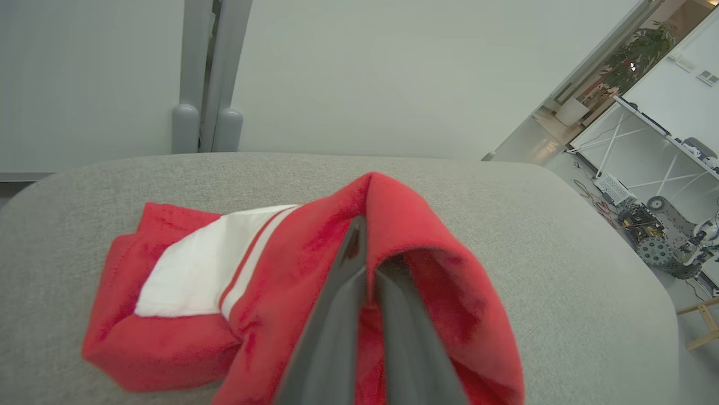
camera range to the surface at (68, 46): 32.0 centimeters
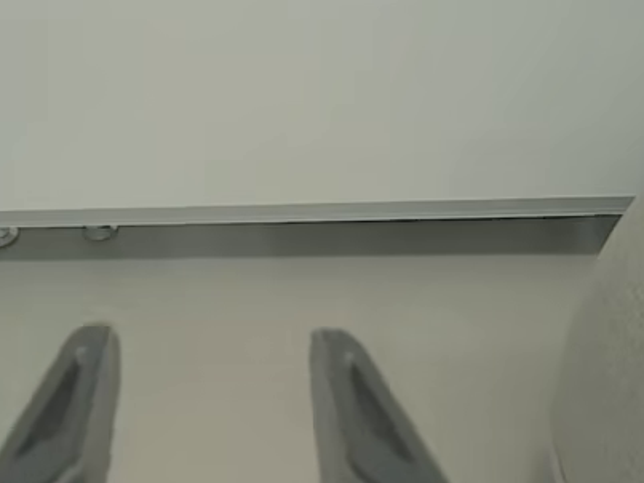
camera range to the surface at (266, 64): 62.1 centimeters
